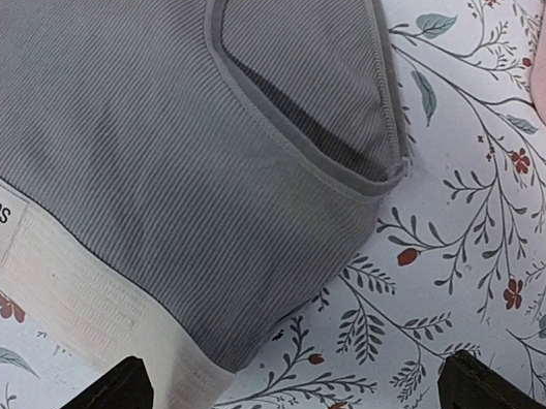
Of the two, point 532,36 and point 397,253, which is closest to the camera?
Point 397,253.
Between point 378,180 and point 231,19, how far is it?
Approx. 3.7 inches.
need distance point 209,310 to point 371,33
Approx. 5.6 inches.
What's the straight distance from point 170,198 over to point 397,253?
Approx. 3.9 inches.
How far does the camera sit from point 170,198?
Approx. 5.0 inches.
